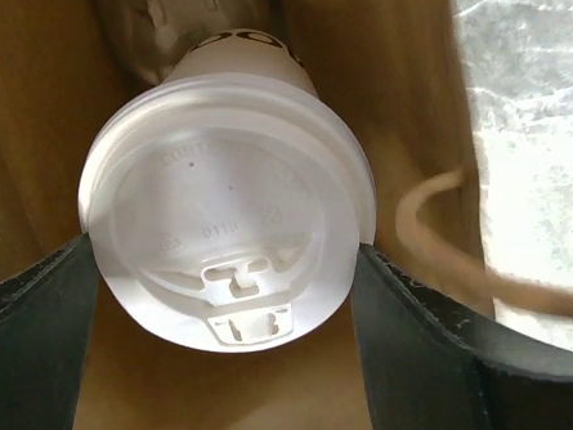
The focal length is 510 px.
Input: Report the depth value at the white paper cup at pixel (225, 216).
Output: roughly 13.5 cm
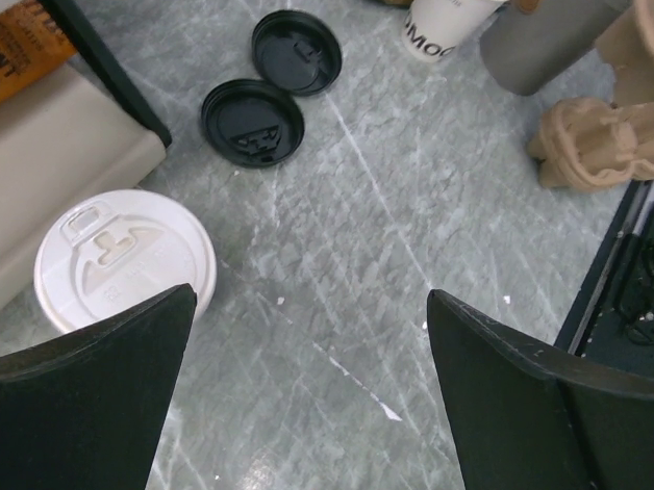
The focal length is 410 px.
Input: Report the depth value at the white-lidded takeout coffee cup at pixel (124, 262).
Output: roughly 21.2 cm
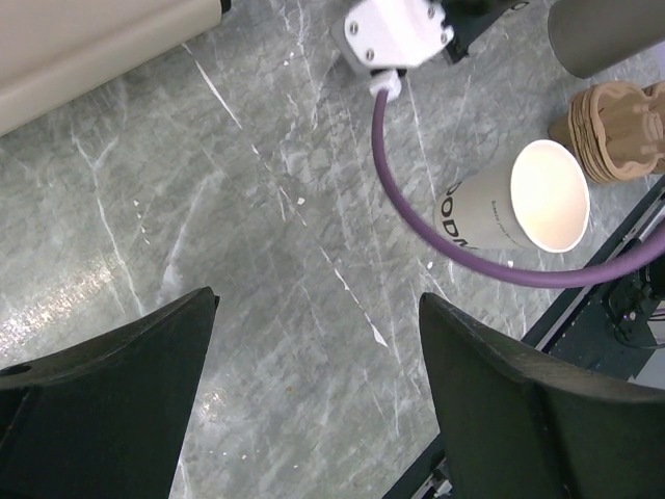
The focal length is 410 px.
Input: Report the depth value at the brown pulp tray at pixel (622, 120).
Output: roughly 45.9 cm
